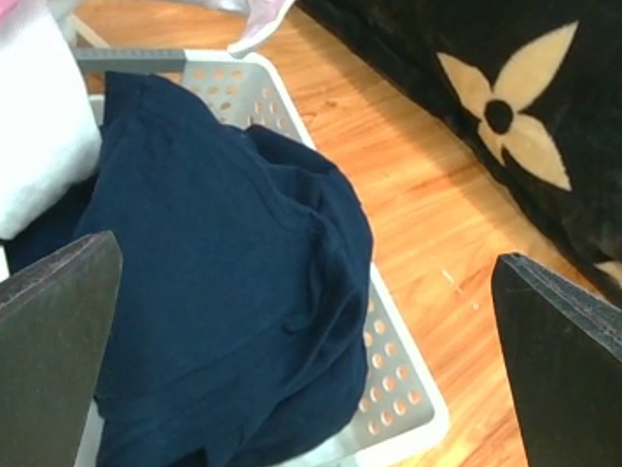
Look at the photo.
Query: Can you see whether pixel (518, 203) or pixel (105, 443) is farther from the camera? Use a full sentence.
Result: Measured from the camera, the farther of pixel (518, 203) and pixel (105, 443) is pixel (518, 203).
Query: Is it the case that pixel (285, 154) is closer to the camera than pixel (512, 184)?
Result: yes
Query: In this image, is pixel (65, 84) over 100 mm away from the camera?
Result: yes
